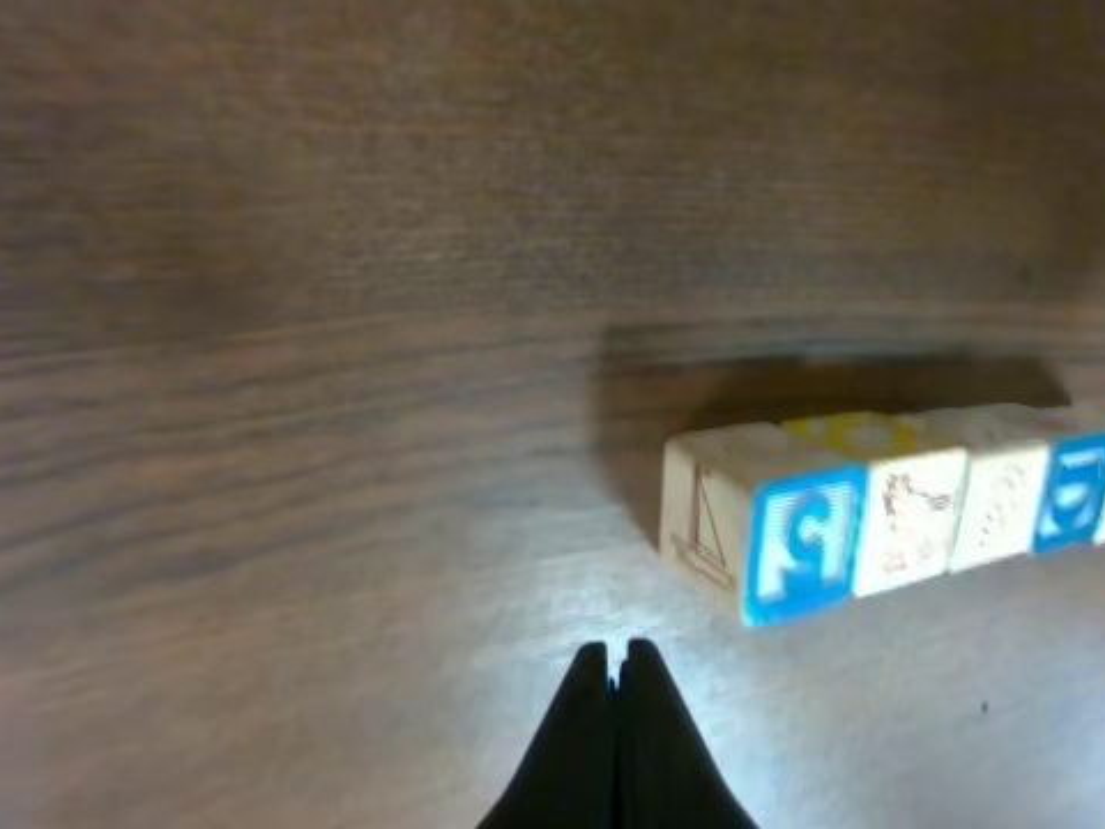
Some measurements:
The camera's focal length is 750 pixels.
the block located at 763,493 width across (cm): 4.0
